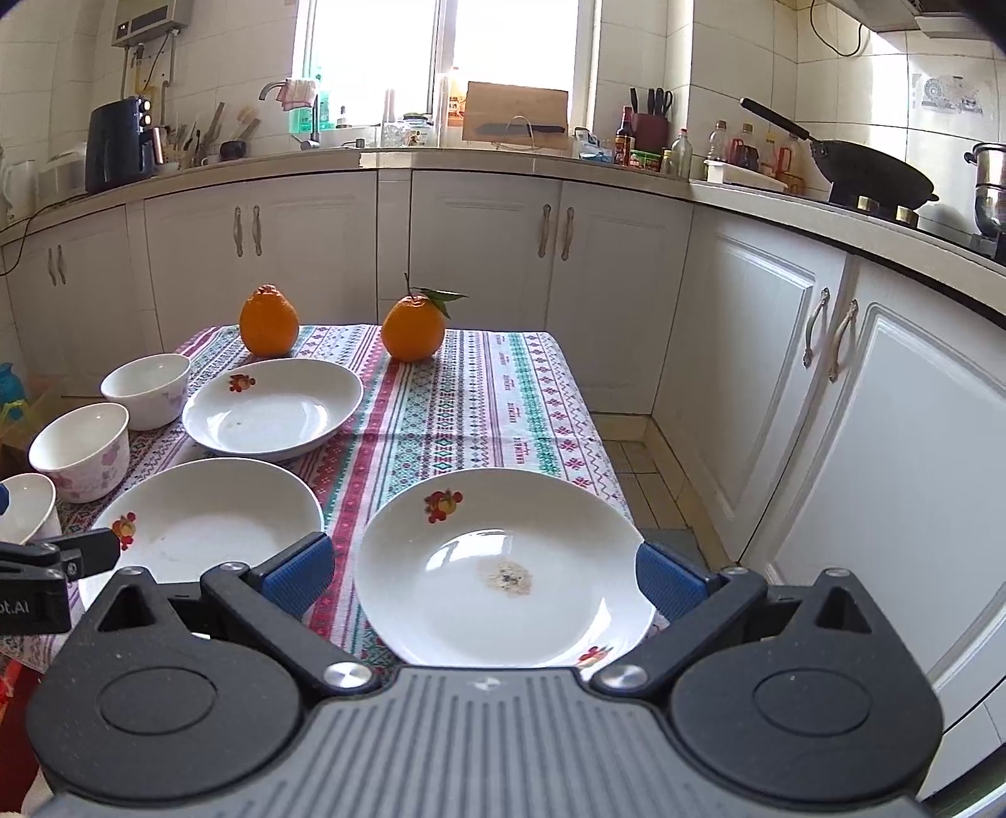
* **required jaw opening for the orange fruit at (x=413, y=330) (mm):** 82
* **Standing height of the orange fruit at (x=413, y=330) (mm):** 78
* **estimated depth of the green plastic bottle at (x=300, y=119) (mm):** 1299
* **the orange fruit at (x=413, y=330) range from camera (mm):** 554
